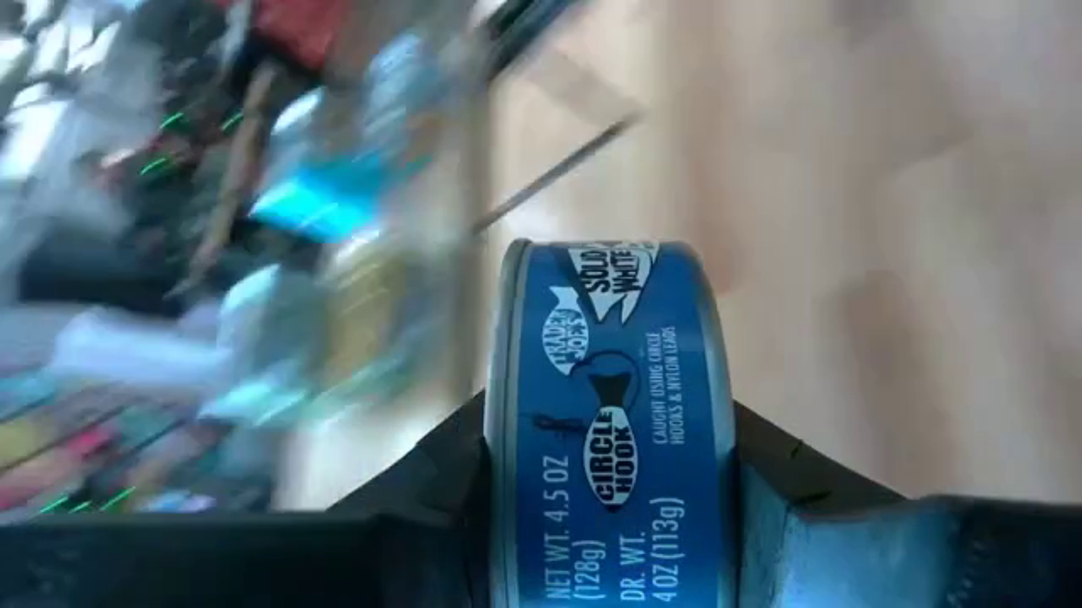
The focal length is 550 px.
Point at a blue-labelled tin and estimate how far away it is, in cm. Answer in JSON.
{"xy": [611, 436], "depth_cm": 7.4}
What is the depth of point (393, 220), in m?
0.365
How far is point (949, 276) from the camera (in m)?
0.233
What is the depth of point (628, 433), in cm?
7.5
